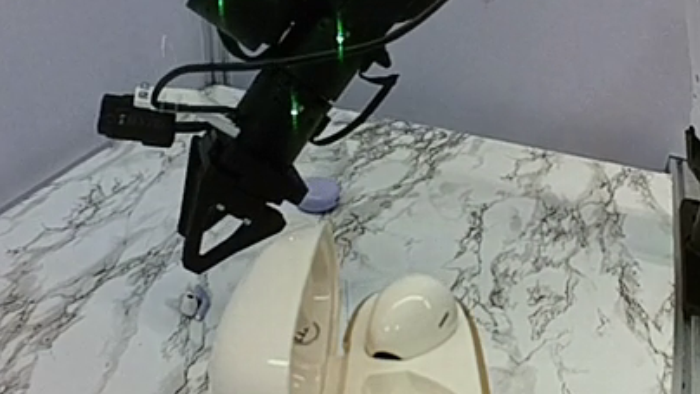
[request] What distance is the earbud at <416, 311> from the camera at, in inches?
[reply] 3.7 inches.
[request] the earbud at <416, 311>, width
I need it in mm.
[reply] 15 millimeters.
